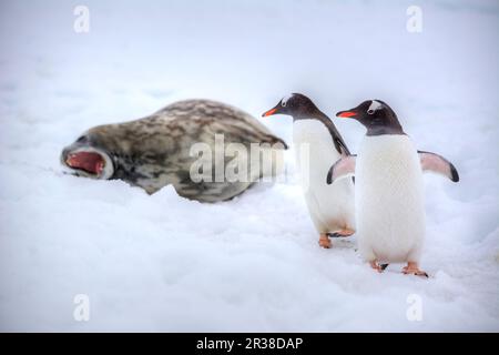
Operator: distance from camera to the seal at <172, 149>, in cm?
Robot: Roughly 395.5 cm from the viewpoint.
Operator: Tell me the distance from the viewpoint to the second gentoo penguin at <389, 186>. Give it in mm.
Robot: I'd estimate 2820 mm.
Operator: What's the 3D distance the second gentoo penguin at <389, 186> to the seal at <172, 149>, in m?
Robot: 1.543 m
